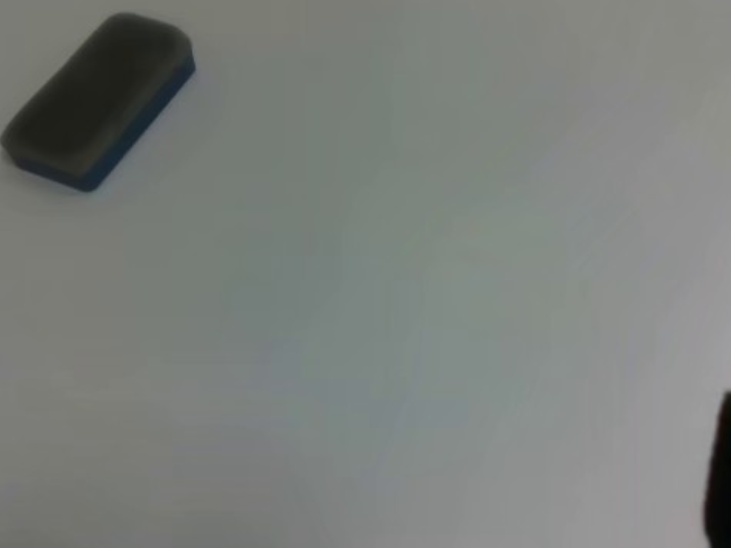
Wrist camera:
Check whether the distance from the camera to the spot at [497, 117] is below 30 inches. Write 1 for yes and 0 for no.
1

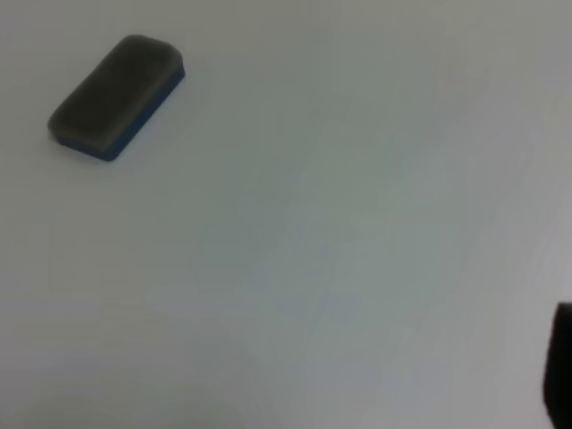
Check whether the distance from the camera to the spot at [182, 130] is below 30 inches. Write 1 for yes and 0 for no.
1

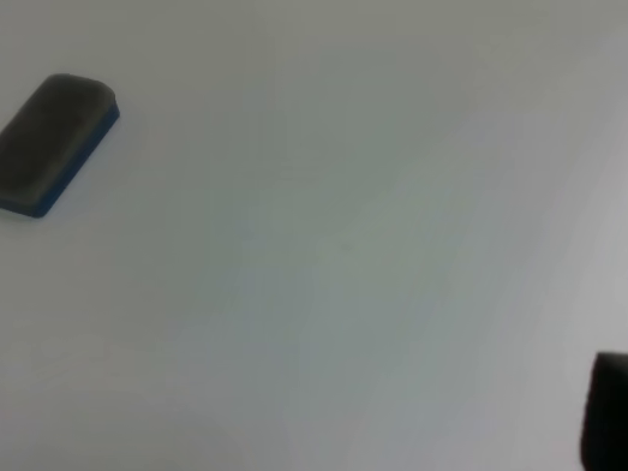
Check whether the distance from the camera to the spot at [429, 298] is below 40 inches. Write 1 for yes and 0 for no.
1

